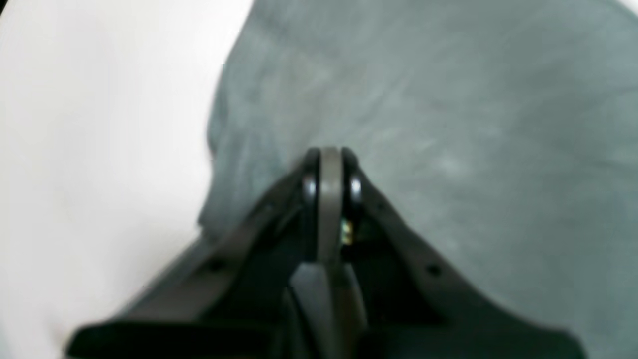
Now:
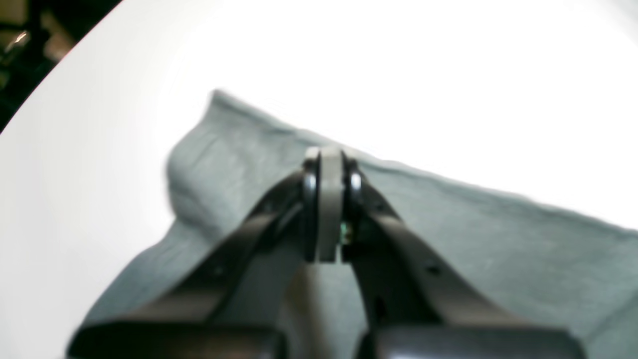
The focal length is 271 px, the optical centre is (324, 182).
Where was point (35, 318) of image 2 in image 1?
[129, 167]
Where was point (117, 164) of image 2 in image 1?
out of view
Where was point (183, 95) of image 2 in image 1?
out of view
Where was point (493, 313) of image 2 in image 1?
on the gripper
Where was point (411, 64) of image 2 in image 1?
out of view
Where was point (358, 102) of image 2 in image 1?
out of view
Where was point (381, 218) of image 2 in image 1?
on the gripper
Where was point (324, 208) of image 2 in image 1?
moved
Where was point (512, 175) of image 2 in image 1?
out of view
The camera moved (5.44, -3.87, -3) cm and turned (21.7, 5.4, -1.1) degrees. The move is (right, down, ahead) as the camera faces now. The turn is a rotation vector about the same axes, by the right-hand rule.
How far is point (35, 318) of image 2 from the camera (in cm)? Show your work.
Same point in image 1: (129, 167)
Lens distortion: too large to triangulate
Estimated depth ≈ 15.3 cm
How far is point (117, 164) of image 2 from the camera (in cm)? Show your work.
Same point in image 1: out of view, so can't triangulate
Estimated depth ≈ 19.3 cm
